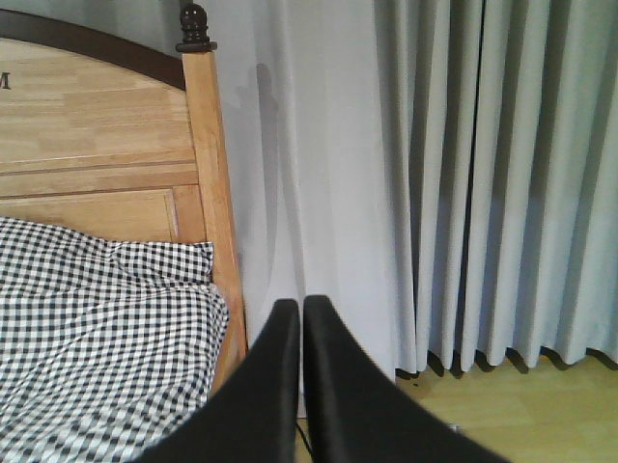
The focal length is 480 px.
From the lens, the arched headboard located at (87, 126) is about 43 inches away.
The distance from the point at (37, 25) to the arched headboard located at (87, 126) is 9 inches.
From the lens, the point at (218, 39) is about 46 inches away.
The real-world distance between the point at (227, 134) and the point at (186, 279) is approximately 15 inches.
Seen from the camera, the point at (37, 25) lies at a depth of 40 inches.
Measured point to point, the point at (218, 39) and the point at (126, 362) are 30 inches apart.
